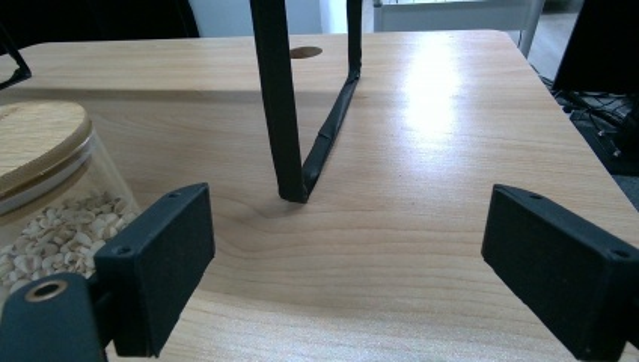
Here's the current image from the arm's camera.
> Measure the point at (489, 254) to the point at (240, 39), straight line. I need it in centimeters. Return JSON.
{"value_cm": 49.5}
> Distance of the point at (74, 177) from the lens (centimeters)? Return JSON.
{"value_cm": 11.0}
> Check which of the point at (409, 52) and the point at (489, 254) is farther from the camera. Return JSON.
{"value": "point at (409, 52)"}
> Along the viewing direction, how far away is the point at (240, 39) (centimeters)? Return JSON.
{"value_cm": 49.6}
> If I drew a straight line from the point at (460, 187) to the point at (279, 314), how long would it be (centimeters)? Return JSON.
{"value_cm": 12.3}
